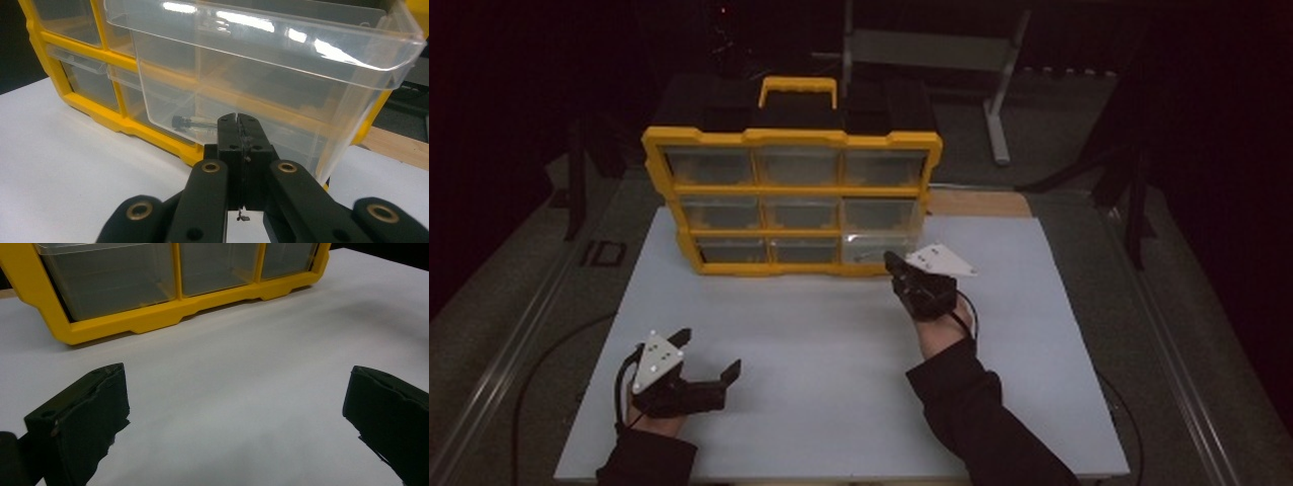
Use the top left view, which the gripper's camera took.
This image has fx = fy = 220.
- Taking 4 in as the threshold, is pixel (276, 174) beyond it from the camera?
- no
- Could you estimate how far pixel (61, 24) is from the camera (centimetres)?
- 25.9 cm
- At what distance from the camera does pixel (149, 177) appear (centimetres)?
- 25.9 cm
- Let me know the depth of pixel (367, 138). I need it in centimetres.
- 35.5 cm
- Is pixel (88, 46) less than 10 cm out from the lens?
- no
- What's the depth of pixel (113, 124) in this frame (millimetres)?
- 306 mm
